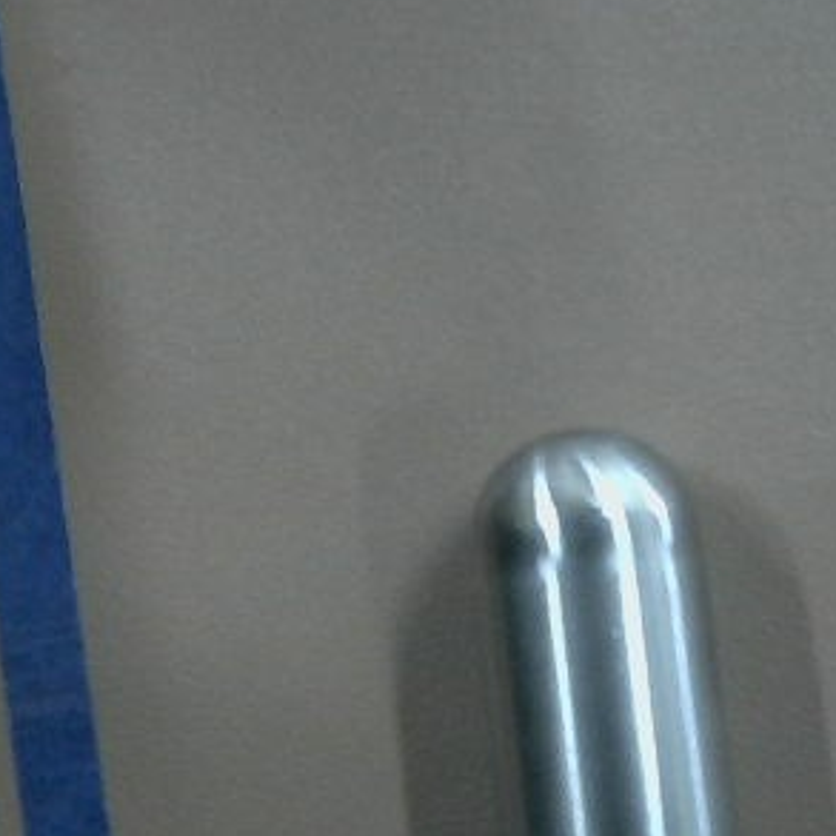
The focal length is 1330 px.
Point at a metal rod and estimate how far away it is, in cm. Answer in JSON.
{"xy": [594, 554], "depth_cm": 13.5}
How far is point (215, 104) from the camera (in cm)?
15.4
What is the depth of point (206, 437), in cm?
15.2
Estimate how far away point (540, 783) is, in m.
0.138
